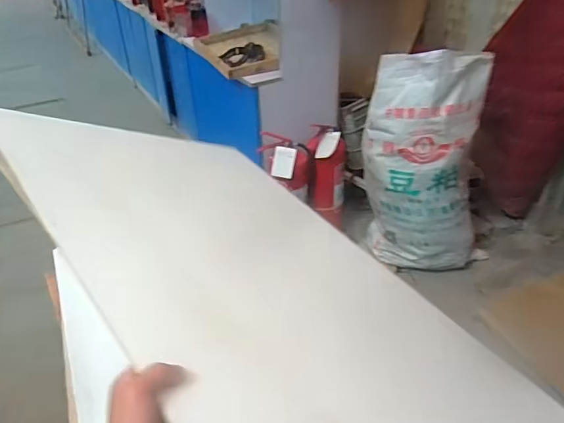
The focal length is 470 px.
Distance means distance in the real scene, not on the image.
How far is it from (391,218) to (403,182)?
8.61 inches

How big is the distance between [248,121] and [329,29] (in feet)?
1.58

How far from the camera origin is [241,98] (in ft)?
6.40

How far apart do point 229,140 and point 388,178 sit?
2.540ft

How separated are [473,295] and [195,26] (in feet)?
6.04

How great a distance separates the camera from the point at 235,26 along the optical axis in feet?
8.35

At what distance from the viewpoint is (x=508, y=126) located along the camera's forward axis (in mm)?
2139

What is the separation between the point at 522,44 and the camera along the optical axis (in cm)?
196.6

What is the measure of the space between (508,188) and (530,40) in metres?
0.70

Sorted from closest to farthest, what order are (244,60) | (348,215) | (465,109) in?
(465,109), (244,60), (348,215)

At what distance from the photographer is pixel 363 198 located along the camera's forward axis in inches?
90.71

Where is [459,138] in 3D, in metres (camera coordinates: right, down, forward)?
(0.645, -0.266, 1.720)

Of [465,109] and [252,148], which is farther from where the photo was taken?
[252,148]

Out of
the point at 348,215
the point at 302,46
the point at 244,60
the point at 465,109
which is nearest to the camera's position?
the point at 465,109

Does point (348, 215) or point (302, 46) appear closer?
point (302, 46)

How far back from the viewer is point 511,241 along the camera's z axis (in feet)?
7.55

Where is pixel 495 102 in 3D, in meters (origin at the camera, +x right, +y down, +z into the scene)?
(0.977, -0.501, 2.171)

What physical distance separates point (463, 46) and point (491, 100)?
0.34 meters

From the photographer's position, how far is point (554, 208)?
223.5 centimetres

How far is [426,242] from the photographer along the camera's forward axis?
1917mm

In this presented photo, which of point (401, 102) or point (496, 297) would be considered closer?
point (401, 102)

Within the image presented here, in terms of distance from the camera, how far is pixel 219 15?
8.196 ft

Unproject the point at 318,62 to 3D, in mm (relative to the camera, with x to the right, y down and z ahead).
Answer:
(146, -597, 1892)
